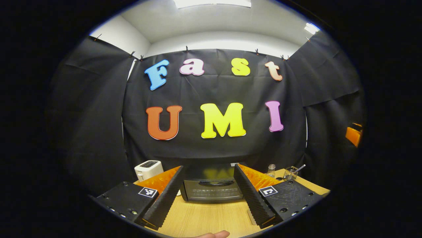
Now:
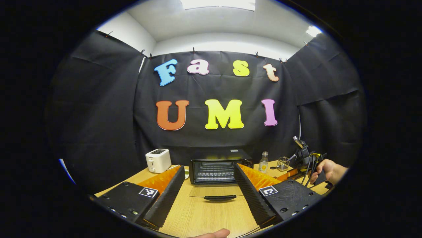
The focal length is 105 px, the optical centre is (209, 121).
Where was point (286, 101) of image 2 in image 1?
[291, 103]
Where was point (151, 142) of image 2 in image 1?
[143, 153]
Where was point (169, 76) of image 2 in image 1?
[160, 79]
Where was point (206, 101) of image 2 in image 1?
[202, 106]
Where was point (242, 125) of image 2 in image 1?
[243, 132]
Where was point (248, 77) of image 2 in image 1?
[249, 77]
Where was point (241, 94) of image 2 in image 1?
[242, 96]
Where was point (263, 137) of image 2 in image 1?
[267, 145]
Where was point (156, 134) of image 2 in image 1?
[147, 144]
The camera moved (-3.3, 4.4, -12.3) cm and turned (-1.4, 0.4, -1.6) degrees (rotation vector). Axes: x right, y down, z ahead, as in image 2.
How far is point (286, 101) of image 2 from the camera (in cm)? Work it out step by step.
Match in image 1: (291, 103)
Lens distortion: too large to triangulate
Estimated depth: about 88.7 cm
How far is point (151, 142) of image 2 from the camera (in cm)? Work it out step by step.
Match in image 1: (143, 153)
Lens distortion: too large to triangulate
Estimated depth: about 83.0 cm
